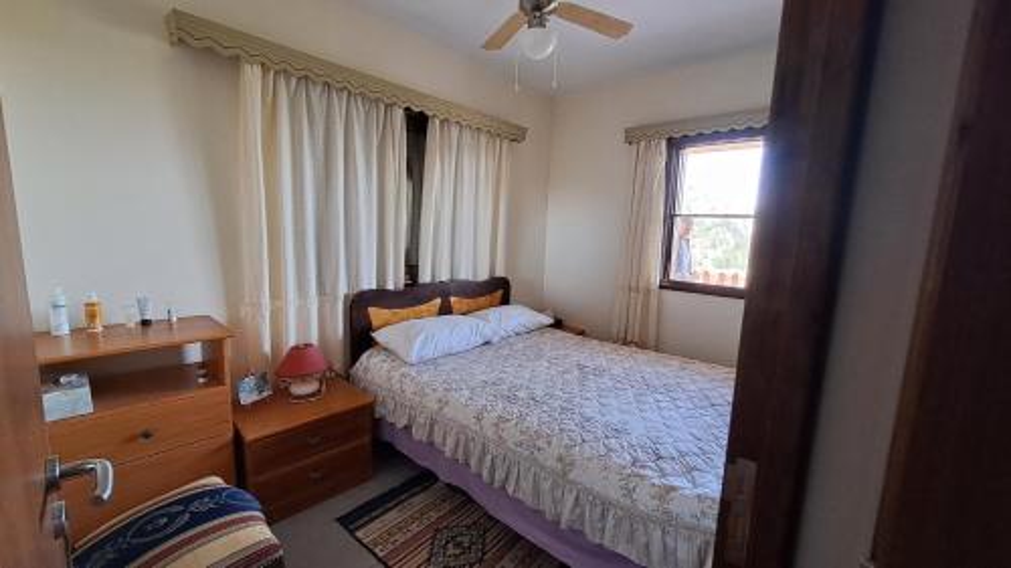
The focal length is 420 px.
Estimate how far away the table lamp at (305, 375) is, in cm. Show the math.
Edges: (302, 343), (302, 400)
Actual size ≈ 29.7 cm
Size in pixels = 400 − 343 = 57 px
Distance = focal length × actual size / size in pixels = 420 × 29.7 / 57 = 218.8 cm
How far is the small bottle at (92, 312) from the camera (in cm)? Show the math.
Edges: (91, 292), (94, 331)
Actual size ≈ 16.0 cm
Size in pixels = √((94 − 91)² + (331 − 292)²) = 39 px
Distance = focal length × actual size / size in pixels = 420 × 16.0 / 39 = 172.3 cm
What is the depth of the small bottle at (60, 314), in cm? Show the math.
Edges: (58, 287), (60, 336)
Actual size ≈ 19.0 cm
Size in pixels = √((60 − 58)² + (336 − 287)²) = 49 px
Distance = focal length × actual size / size in pixels = 420 × 19.0 / 49 = 162.9 cm
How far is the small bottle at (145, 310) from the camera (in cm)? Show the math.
Edges: (142, 294), (147, 326)
Actual size ≈ 13.9 cm
Size in pixels = √((147 − 142)² + (326 − 294)²) = 32 px
Distance = focal length × actual size / size in pixels = 420 × 13.9 / 32 = 182.4 cm
